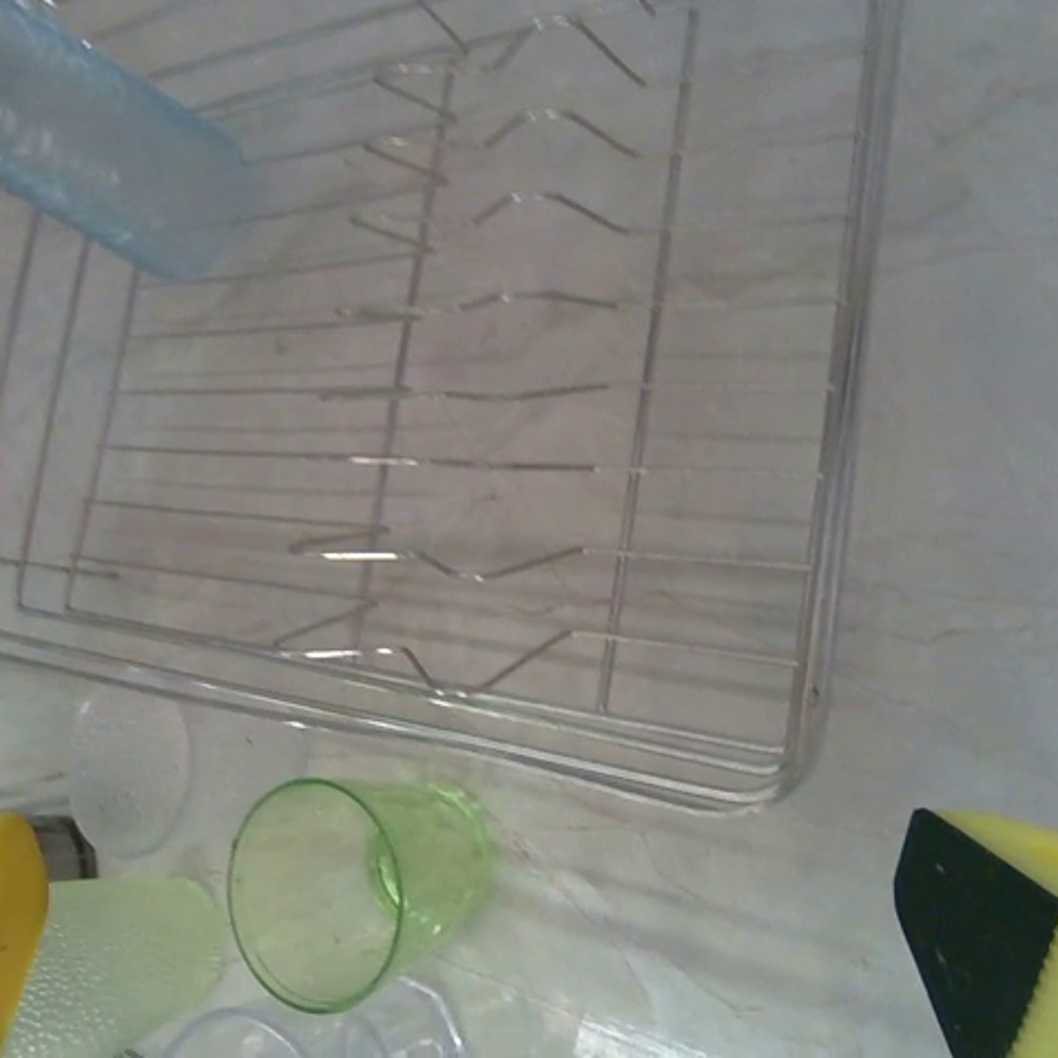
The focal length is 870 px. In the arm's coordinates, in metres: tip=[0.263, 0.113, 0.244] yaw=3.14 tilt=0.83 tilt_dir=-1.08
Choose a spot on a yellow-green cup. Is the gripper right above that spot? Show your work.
Yellow-green cup: at (125, 957)
Where the gripper would land: (789, 782)
Gap right in the image: about -0.254 m
Gap up in the image: about -0.067 m
Image right, in the arm's axes = (cos(yaw), sin(yaw)) = (cos(3.14), sin(3.14)) = (-1.000, 0.002)
Image up, in the arm's axes = (-sin(yaw), cos(yaw)) = (-0.002, -1.000)
Move = gap right * image right + gap up * image up = -0.254 * (-1.000, 0.002) + (-0.067) * (-0.002, -1.000) = (0.254, 0.066) m
New position = tip + move = (0.263, 0.113) + (0.254, 0.066) = (0.517, 0.179) m
Length of the move = sqrt(0.254^2 + 0.066^2) = 0.262 m
Lined up (within 0.02 m)? 0.262 >= 0.02, so no
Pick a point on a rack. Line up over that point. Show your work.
Rack: at (844, 437)
Where the gripper would land: (789, 782)
Gap right in the image: about 0.031 m
Gap up in the image: about 0.116 m
Image right, in the arm's axes = (cos(yaw), sin(yaw)) = (cos(3.14), sin(3.14)) = (-1.000, 0.002)
Image up, in the arm's axes = (-sin(yaw), cos(yaw)) = (-0.002, -1.000)
Move = gap right * image right + gap up * image up = 0.031 * (-1.000, 0.002) + 0.116 * (-0.002, -1.000) = (-0.031, -0.116) m
New position = tip + move = (0.263, 0.113) + (-0.031, -0.116) = (0.232, -0.003) m
Length of the move = sqrt((-0.031)^2 + (-0.116)^2) = 0.120 m
Lined up to begin with (within 0.02 m)? 0.120 >= 0.02, so no
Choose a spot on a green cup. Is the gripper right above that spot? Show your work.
Green cup: at (355, 882)
Where the gripper would land: (789, 782)
Gap right in the image: about -0.174 m
Gap up in the image: about -0.040 m
Image right, in the arm's axes = (cos(yaw), sin(yaw)) = (cos(3.14), sin(3.14)) = (-1.000, 0.002)
Image up, in the arm's axes = (-sin(yaw), cos(yaw)) = (-0.002, -1.000)
Move = gap right * image right + gap up * image up = -0.174 * (-1.000, 0.002) + (-0.040) * (-0.002, -1.000) = (0.174, 0.040) m
New position = tip + move = (0.263, 0.113) + (0.174, 0.040) = (0.437, 0.153) m
Length of the move = sqrt(0.174^2 + 0.040^2) = 0.179 m
Lined up (within 0.02 m)? 0.179 >= 0.02, so no
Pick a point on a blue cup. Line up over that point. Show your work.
Blue cup: at (58, 109)
Where the gripper would land: (789, 782)
Gap right in the image: about -0.246 m
Gap up in the image: about 0.277 m
Image right, in the arm's axes = (cos(yaw), sin(yaw)) = (cos(3.14), sin(3.14)) = (-1.000, 0.002)
Image up, in the arm's axes = (-sin(yaw), cos(yaw)) = (-0.002, -1.000)
Move = gap right * image right + gap up * image up = -0.246 * (-1.000, 0.002) + 0.277 * (-0.002, -1.000) = (0.245, -0.277) m
New position = tip + move = (0.263, 0.113) + (0.245, -0.277) = (0.508, -0.164) m
Length of the move = sqrt(0.245^2 + (-0.277)^2) = 0.370 m
Lined up to begin with (within 0.02 m)? 0.370 >= 0.02, so no
